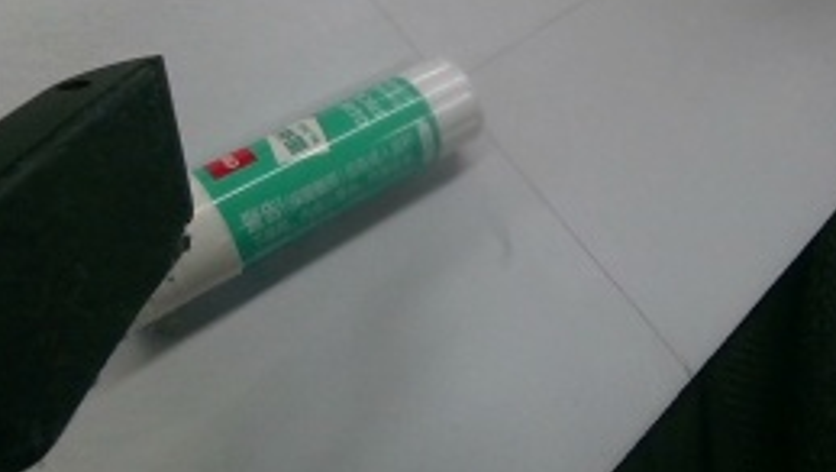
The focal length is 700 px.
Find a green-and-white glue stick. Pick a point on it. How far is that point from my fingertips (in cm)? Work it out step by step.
Where the fingertips would meet: at (515, 118), depth ≈ 10.8 cm
Green-and-white glue stick: at (314, 169), depth ≈ 16.0 cm
Forward = object depth - fingertip depth = 16.0 - 10.8 = 5.2 cm
Right of the fingertips ≈ -4.4 cm
Down from the fingertips ≈ 0.9 cm
Distance = √(forward² + right² + down²) = √(5.2² + (-4.4)² + 0.9²) = 6.9 cm
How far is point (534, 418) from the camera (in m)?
0.173
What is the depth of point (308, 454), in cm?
15.5
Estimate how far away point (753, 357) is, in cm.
25.6
